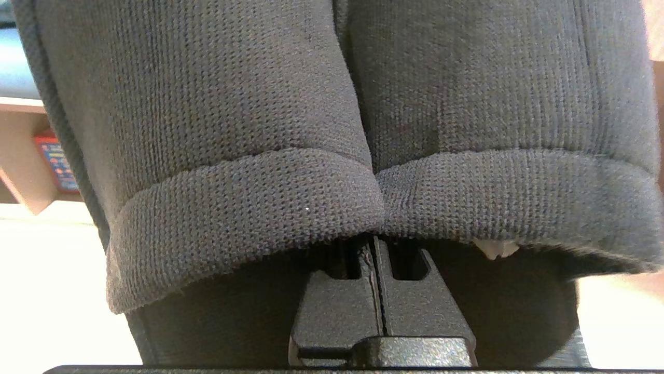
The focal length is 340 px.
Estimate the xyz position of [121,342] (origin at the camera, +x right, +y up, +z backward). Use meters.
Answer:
(-0.486, -0.357, -0.761)

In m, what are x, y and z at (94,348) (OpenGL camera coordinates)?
(-0.539, -0.367, -0.750)

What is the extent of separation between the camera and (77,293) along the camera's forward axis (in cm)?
84.7

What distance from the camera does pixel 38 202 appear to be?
36.81 inches

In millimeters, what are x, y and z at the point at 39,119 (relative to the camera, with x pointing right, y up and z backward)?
(-804, 187, -910)

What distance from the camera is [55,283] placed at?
0.867 m

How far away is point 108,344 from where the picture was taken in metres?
0.757

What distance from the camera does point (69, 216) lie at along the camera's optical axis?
0.944 meters

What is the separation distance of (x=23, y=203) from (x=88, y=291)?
1.025ft

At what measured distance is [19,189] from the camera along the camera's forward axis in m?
0.878

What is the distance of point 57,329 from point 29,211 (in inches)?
14.04

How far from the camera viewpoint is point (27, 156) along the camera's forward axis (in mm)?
892

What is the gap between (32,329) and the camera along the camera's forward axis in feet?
2.549

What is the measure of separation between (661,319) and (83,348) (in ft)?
4.672

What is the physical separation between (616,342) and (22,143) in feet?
5.232

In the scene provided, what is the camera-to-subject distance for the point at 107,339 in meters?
0.764
